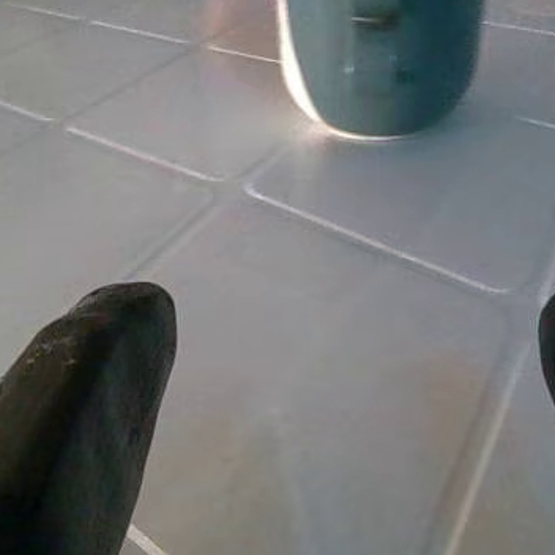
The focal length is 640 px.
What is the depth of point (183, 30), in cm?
35.8
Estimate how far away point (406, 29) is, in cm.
20.1
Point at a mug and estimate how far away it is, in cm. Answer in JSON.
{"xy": [387, 5], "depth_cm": 19.3}
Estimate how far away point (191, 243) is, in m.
0.20
